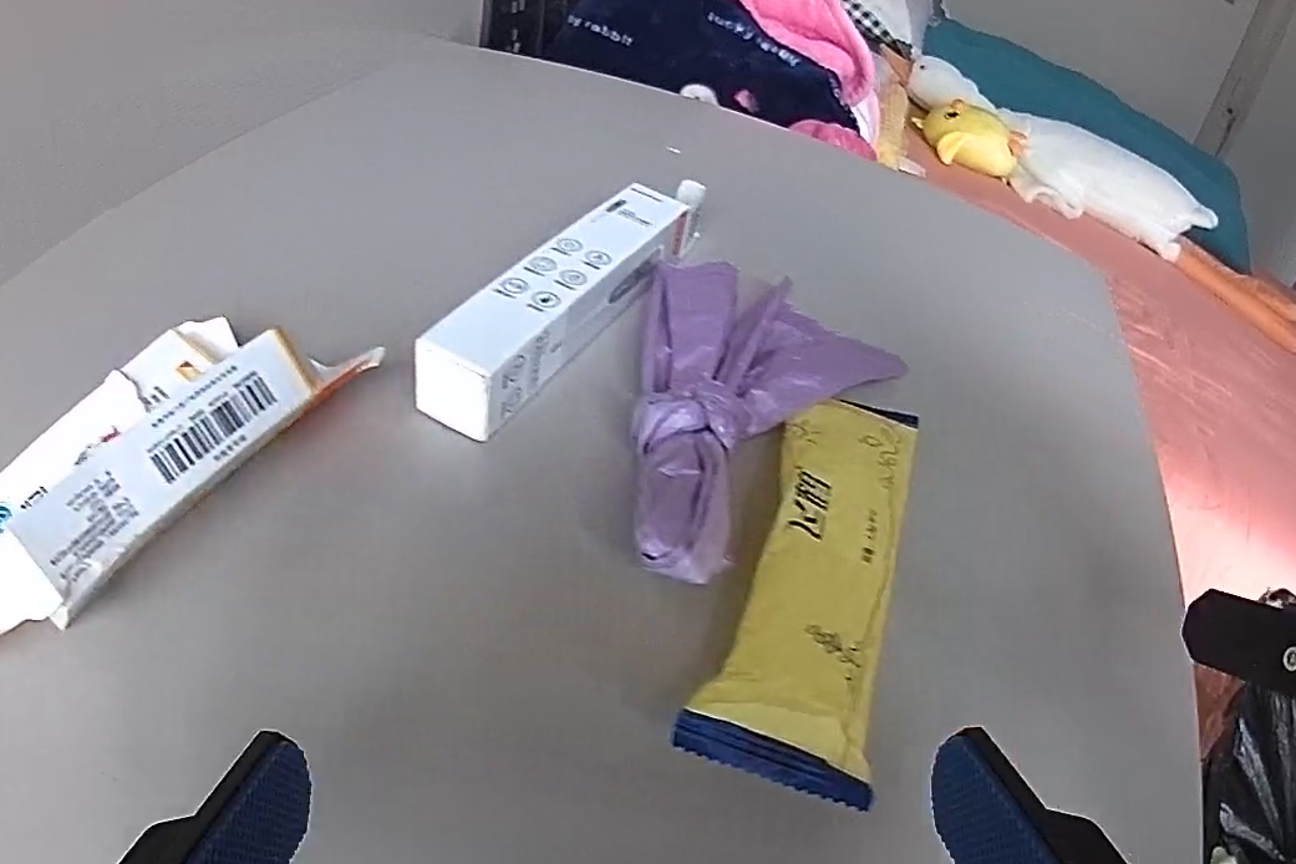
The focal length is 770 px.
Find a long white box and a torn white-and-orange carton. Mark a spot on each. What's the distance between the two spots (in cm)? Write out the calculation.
Long white box: at (548, 311), depth ≈ 22.8 cm
Torn white-and-orange carton: at (125, 486), depth ≈ 14.9 cm
Offset across the image ≈ 10.7 cm
Depth offset = 22.8 - 14.9 = 7.9 cm
Distance = √(offset across the image² + depth offset²) = √(10.7² + 7.9²) = 13.3 cm
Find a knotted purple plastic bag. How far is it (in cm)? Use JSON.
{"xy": [697, 423], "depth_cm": 22.1}
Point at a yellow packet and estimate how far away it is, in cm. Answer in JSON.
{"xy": [809, 598], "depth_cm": 18.1}
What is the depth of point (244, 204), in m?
0.294
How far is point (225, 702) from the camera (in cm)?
16.1
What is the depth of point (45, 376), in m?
0.212
